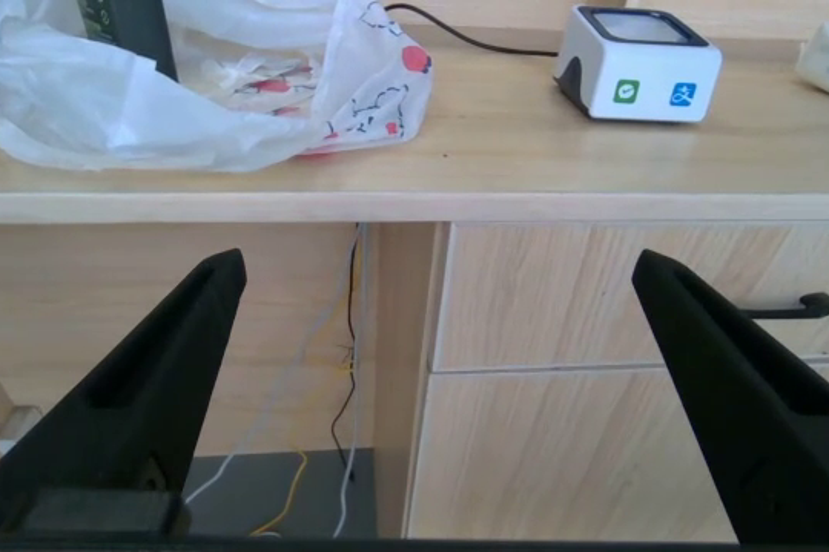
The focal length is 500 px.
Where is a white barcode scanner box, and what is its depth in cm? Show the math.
Position in the image: (637, 71)
Edges: (558, 61), (719, 69)
Size in pixels = √((719 - 558)² + (69 - 61)²) = 161 px
Physical size ≈ 12.4 cm
Depth = focal length · physical size / size in pixels = 500 · 12.4 / 161 = 38.5 cm
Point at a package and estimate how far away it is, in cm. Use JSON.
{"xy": [306, 74], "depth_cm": 38.3}
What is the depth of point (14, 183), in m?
0.28
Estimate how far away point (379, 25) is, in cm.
37.7
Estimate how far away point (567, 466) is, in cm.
48.3
